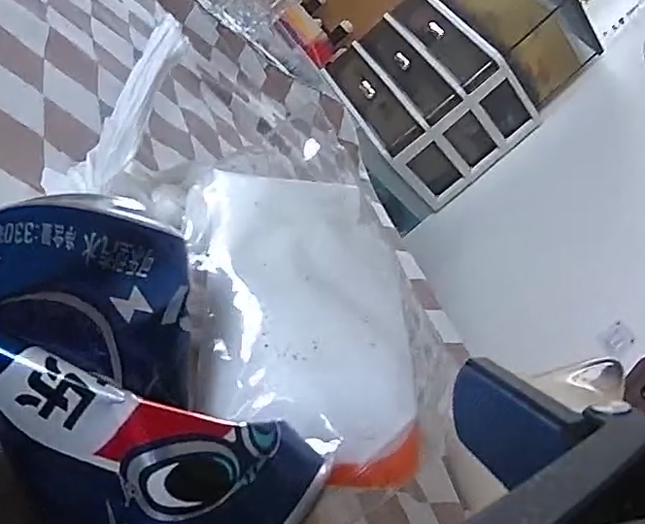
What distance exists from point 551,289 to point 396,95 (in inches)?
18.13

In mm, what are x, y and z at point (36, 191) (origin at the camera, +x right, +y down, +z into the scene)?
(-101, -24, 242)

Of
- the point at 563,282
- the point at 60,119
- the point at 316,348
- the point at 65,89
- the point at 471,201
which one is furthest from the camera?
the point at 471,201

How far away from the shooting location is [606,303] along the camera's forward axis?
1.171 m

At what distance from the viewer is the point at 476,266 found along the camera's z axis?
1.358 metres

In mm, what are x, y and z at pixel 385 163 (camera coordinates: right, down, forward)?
(115, -177, 1306)

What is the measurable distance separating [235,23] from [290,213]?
533 mm

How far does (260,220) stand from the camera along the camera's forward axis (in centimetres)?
22.1

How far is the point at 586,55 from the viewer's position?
134.8 centimetres

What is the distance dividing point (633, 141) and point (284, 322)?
1.219 meters

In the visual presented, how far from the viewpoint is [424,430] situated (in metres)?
0.416

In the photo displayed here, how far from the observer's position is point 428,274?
141.5 centimetres

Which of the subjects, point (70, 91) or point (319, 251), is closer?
point (319, 251)

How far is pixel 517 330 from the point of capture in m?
1.253

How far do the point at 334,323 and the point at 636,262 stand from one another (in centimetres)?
108.8

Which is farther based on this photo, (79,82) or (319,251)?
(79,82)

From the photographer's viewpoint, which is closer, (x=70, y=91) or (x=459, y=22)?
(x=70, y=91)

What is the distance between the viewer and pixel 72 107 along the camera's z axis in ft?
1.048

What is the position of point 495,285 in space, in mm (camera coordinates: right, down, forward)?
(321, 47, 1314)

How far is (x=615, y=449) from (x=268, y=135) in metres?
0.549

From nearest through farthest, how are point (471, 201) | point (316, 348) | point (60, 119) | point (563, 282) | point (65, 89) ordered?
point (316, 348) < point (60, 119) < point (65, 89) < point (563, 282) < point (471, 201)

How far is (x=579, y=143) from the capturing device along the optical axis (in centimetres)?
132.2

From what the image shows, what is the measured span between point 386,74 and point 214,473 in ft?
4.330
